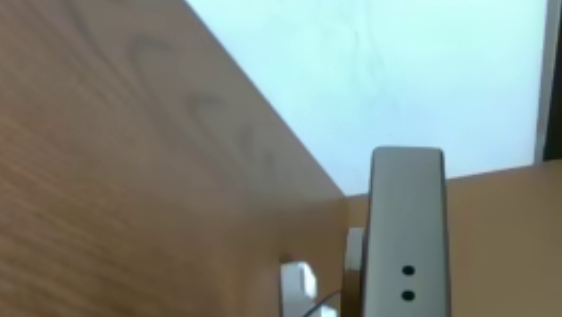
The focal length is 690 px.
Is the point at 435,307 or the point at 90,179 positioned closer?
the point at 435,307

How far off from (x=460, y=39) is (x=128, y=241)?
44.7 cm

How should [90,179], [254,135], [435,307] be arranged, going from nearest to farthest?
[435,307] → [90,179] → [254,135]

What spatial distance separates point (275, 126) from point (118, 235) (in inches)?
18.37

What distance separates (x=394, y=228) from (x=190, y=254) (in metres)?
0.542

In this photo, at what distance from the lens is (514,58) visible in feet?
2.684

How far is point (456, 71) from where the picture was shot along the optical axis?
0.857m

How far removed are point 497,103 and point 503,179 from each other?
309 millimetres

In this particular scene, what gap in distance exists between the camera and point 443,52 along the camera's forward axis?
80.6cm

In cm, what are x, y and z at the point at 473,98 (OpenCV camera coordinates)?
(26.9, -8.4, 93.8)

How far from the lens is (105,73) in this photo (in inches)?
21.02

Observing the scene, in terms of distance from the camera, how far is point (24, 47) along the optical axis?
1.463 feet

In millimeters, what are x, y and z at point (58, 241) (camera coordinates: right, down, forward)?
(-131, 50, 448)

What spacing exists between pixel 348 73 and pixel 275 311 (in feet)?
0.988

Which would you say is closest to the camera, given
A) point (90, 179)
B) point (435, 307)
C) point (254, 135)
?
point (435, 307)

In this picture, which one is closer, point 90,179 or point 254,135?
point 90,179

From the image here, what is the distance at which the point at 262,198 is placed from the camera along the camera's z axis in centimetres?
85.7

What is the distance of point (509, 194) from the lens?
3.938 ft

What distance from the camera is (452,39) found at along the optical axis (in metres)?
0.777

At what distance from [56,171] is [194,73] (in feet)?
0.884

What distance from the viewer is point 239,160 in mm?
791

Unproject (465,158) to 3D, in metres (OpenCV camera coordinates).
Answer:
(0.322, 0.000, 1.177)
